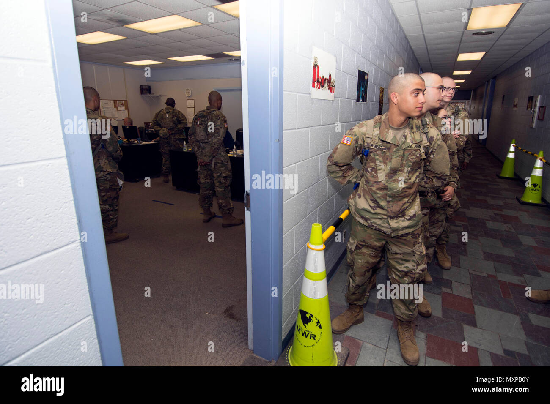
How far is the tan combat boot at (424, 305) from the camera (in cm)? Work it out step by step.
Opposite edges: (424, 296), (425, 317)
Physical size: about 15.2 cm
Apparent size = sqrt((425 - 424)^2 + (317 - 296)^2) = 21 px
Focal length: about 300 px
Distance from the camera = focal length * physical size / apparent size = 300 * 15.2 / 21 = 217.1 cm
